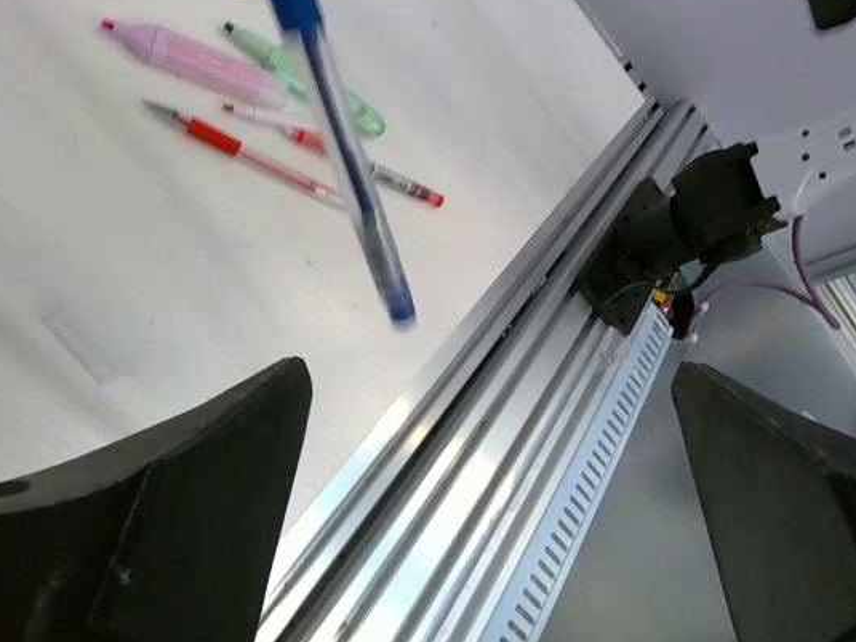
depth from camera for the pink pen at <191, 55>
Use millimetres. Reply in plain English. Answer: Somewhere near 360 mm.
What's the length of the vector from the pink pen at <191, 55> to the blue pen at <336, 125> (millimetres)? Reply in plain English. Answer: Looks like 273 mm.
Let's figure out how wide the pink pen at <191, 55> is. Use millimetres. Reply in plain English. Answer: The pink pen at <191, 55>: about 24 mm.
